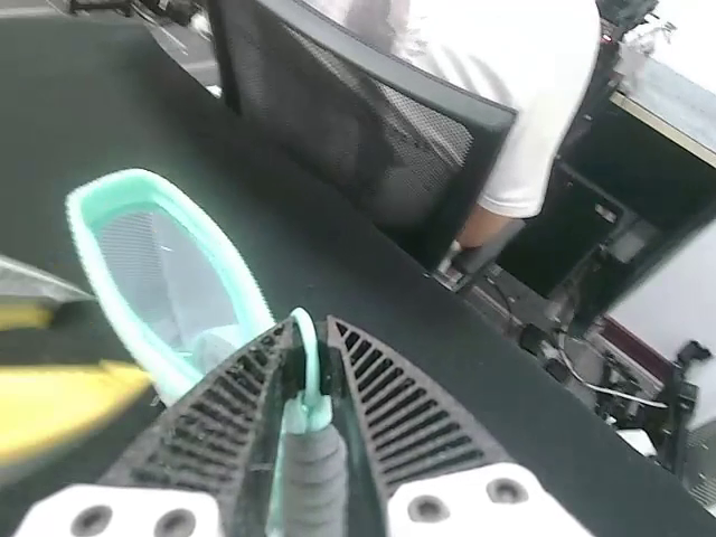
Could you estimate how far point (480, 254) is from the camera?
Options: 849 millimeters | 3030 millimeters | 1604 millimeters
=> 849 millimeters
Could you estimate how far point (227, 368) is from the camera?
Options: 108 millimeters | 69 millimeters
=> 108 millimeters
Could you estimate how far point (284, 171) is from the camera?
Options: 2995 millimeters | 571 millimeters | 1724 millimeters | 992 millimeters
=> 571 millimeters
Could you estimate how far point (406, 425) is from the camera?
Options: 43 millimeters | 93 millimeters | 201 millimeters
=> 93 millimeters
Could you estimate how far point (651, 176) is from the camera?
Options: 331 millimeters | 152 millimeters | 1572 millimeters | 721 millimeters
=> 1572 millimeters
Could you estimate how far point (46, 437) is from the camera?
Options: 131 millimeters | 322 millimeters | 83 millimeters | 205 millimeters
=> 131 millimeters
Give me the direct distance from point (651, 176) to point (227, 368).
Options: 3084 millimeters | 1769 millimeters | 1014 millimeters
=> 1769 millimeters
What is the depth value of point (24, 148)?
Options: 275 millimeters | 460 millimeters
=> 460 millimeters
